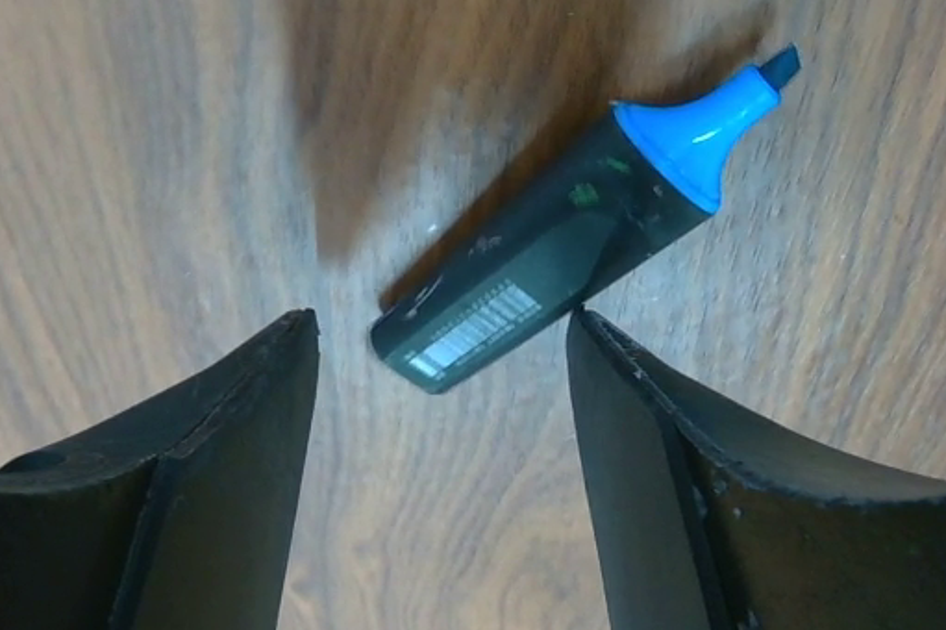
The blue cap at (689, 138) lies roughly 6 centimeters from the fingertips.
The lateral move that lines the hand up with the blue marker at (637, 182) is 3 centimeters right.
